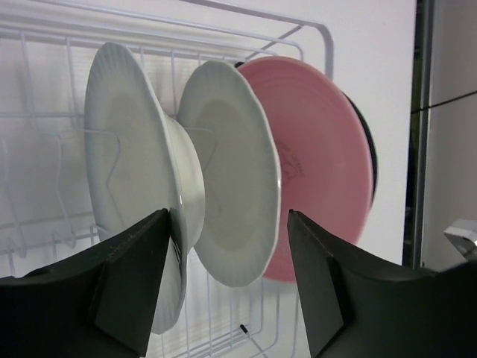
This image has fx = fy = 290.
the pink plate at pixel (320, 150) forward distance from tips along the approach axis:
8.2 centimeters
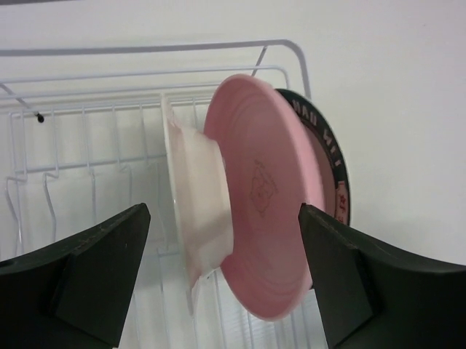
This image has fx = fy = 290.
the white bowl at pixel (191, 196) forward distance from tips along the approach axis:
2.0 centimeters
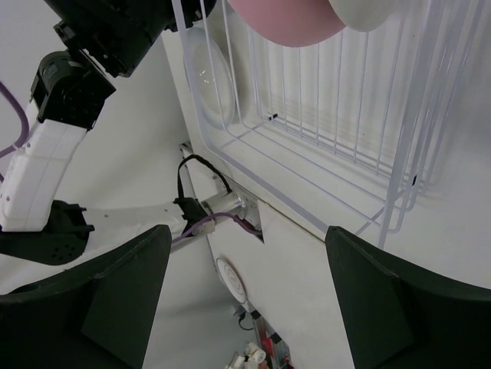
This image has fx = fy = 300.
the pink plate at pixel (291, 19) forward distance from tips along the approach axis:
9.0 centimeters
